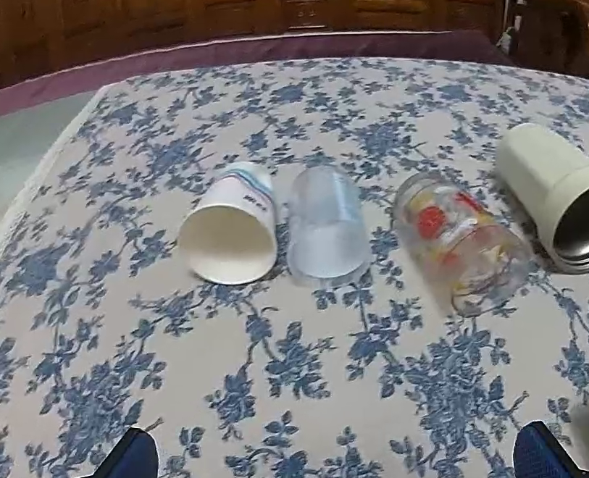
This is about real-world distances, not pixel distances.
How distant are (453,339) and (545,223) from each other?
0.388 ft

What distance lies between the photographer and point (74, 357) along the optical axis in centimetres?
28.9

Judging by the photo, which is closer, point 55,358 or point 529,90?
point 55,358

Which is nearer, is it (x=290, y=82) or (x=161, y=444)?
(x=161, y=444)

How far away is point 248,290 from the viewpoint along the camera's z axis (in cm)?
32.6

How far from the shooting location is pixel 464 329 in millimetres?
285

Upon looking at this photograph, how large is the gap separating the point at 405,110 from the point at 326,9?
0.851m

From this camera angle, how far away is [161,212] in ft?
1.336

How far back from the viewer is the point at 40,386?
0.892 ft

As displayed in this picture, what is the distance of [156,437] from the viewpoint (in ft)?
0.788

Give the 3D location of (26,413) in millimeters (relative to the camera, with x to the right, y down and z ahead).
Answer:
(-193, 113, 255)

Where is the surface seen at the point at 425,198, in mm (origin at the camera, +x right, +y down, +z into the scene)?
(94, -31, 312)

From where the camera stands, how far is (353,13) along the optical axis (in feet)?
3.957

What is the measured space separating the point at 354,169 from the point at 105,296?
0.257 meters

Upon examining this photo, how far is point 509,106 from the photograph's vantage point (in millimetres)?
552

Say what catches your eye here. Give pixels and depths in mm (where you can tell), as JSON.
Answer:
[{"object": "white paper cup", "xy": [233, 236], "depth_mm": 311}, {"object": "clear plastic cup", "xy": [324, 236]}, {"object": "cream steel-lined tumbler", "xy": [566, 193], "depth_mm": 279}, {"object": "blue floral cloth", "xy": [266, 392], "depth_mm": 261}]

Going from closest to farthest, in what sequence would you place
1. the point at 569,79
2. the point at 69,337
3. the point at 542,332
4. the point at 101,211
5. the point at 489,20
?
1. the point at 542,332
2. the point at 69,337
3. the point at 101,211
4. the point at 569,79
5. the point at 489,20

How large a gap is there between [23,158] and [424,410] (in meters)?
0.605
